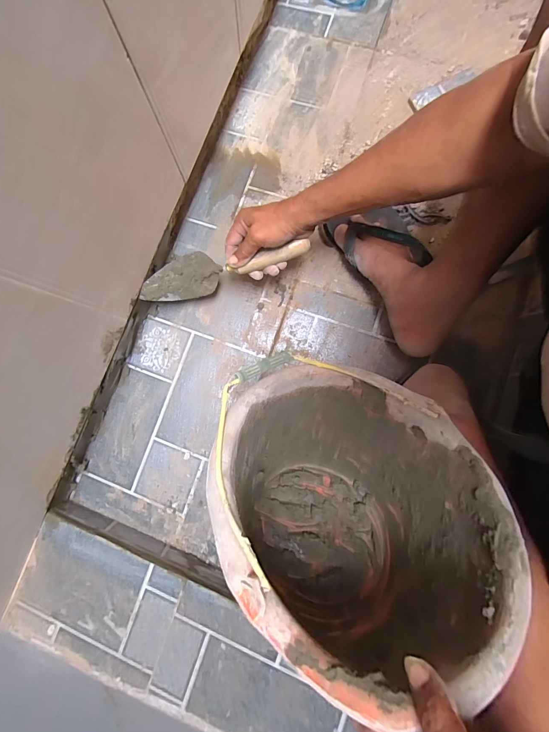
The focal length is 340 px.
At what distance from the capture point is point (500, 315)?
0.620 metres

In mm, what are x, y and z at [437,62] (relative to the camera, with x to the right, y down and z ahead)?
(314, -600, 631)

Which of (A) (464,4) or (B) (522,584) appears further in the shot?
(A) (464,4)

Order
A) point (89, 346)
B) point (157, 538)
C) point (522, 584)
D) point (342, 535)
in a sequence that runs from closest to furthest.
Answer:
1. point (522, 584)
2. point (89, 346)
3. point (342, 535)
4. point (157, 538)

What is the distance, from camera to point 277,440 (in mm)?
482

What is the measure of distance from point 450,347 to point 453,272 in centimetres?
19.4

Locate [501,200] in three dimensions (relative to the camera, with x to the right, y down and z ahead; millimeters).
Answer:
(257, -197, 401)

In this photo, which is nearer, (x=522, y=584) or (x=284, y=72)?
(x=522, y=584)

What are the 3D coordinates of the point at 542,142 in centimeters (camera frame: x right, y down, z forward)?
(20.4, -17.7, 26.8)

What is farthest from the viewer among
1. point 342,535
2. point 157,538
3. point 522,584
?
point 157,538

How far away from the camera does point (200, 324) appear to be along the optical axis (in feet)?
1.990

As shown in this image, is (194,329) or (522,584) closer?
(522,584)

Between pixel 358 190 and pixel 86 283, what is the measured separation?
1.137ft

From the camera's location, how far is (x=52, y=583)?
0.529m

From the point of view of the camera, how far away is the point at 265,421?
43.5cm

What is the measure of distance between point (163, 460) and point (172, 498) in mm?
64

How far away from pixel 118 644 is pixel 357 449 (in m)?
0.454

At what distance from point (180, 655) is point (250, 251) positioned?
589mm

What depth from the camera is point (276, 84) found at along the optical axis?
617mm

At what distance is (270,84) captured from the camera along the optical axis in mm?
617

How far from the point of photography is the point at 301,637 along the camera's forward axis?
286 millimetres

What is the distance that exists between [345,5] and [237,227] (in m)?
0.595

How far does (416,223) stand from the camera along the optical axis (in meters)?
0.623
